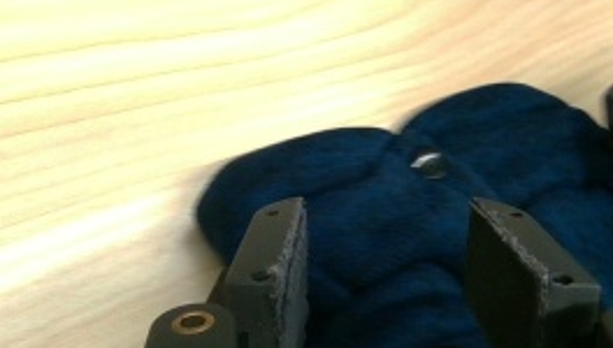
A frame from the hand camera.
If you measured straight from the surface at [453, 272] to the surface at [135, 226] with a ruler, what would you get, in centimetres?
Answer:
9 cm
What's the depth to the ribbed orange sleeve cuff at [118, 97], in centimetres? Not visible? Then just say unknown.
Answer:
unknown
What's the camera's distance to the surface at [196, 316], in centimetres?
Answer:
7 cm
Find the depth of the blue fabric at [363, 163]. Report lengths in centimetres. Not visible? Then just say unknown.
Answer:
15 cm
